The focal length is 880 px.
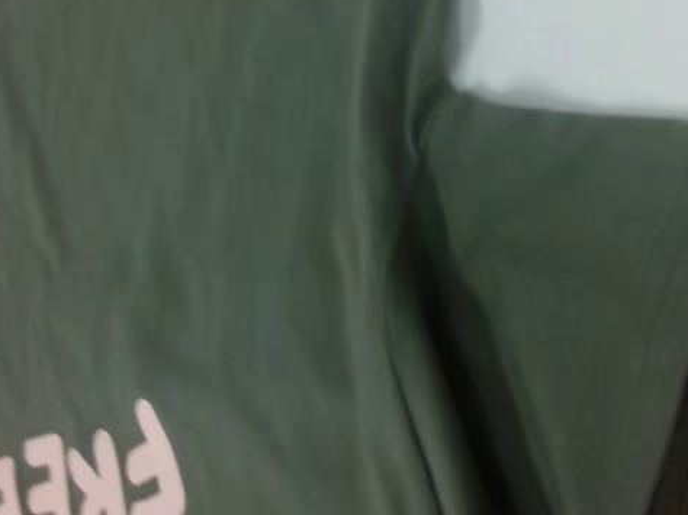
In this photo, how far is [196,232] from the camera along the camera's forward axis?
330 millimetres

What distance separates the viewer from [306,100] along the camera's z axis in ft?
0.961

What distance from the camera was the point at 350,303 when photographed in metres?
0.268

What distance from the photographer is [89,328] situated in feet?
1.229

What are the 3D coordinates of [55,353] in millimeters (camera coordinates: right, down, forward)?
(-125, 42, 391)

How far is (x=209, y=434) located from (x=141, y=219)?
0.307ft

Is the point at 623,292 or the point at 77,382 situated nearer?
the point at 623,292

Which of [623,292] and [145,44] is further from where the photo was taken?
[145,44]

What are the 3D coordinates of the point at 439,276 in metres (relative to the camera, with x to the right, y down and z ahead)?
(0.027, 0.005, 0.245)

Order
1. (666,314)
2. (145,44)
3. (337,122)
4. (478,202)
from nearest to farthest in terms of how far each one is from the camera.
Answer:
1. (666,314)
2. (478,202)
3. (337,122)
4. (145,44)

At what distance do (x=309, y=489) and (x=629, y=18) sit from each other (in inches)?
6.58

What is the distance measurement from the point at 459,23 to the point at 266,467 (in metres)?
0.154

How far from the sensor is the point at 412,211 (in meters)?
0.250

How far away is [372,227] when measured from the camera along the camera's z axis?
0.251 metres

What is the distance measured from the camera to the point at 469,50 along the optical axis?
25.0cm

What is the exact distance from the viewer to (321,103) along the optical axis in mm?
288

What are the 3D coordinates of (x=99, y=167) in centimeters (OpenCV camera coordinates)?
(-10.5, -3.9, 38.1)

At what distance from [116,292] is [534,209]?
0.197 metres

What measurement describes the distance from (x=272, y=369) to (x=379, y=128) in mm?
91

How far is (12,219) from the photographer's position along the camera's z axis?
43.0 cm

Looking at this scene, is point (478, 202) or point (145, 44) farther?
point (145, 44)

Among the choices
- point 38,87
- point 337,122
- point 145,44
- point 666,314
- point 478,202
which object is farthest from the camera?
point 38,87
